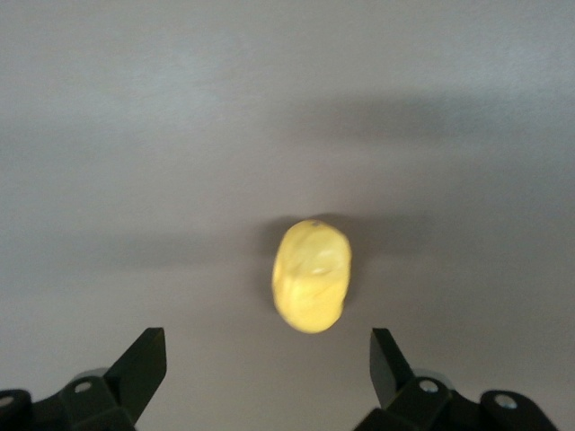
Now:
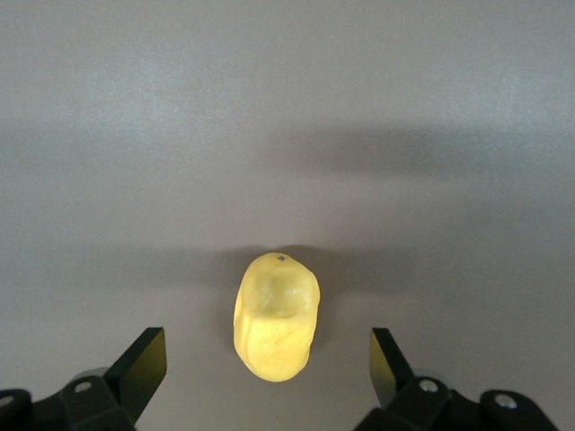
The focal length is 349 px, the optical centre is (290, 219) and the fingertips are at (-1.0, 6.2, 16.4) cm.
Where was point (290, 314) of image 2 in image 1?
[326, 272]
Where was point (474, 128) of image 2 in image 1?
[483, 99]
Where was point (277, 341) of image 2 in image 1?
[315, 296]
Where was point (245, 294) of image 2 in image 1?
[284, 256]
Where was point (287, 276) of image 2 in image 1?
[321, 239]
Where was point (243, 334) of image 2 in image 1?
[284, 291]
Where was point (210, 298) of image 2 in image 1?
[251, 264]
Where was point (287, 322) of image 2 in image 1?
[323, 279]
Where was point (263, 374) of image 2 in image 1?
[303, 327]
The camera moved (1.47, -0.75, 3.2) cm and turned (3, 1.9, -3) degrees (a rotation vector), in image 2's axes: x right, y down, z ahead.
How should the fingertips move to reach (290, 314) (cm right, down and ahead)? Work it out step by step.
Match in image 1: (326, 272)
Lens distortion: small
Without the rotation = (326, 272) rotated by (-3, -1.9, 3) degrees = (311, 292)
Shift in y = 292 - 314 = -22 px
Pixels from centre = 292 - 219 = 73 px
Depth = (focal length · move down - pixels from centre · move ahead) / shift = (349 · (-0.75) - 73 · 3.2) / (-22) = (-261.75 - 233.6) / (-22) = -495.35 / (-22) = 22.5 cm
Right of the camera = (x - centre x) · depth / focal length = (290 - 290) · 22.5 / 349 = 0.0 cm
Down from the camera = (y - centre y) · depth / focal length = (314 - 219) · 22.5 / 349 = 6.1 cm
Offset = (right, down, depth) - fingertips = (0.0, 6.1, 22.5) - (-1.0, 6.2, 16.4) = (1.0, -0.1, 6.1) cm
Would closing now pinch that exact spot? no
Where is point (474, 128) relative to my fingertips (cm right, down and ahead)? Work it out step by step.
Match in image 1: (483, 99)
Lens distortion: small
Without the rotation = (483, 99) rotated by (-3, -1.9, 3) degrees = (471, 131)
Shift in x = 471 - 474 = -3 px, too small to triangulate
Estimated depth ≈ 22.7 cm
Right of the camera = (x - centre x) · depth / focal length = (474 - 290) · 22.7 / 349 = 12.0 cm
Down from the camera = (y - centre y) · depth / focal length = (128 - 219) · 22.7 / 349 = -5.9 cm
Offset = (right, down, depth) - fingertips = (12.0, -5.9, 22.7) - (-1.0, 6.2, 16.4) = (13.0, -12.1, 6.3) cm
Would closing now pinch that exact spot? no
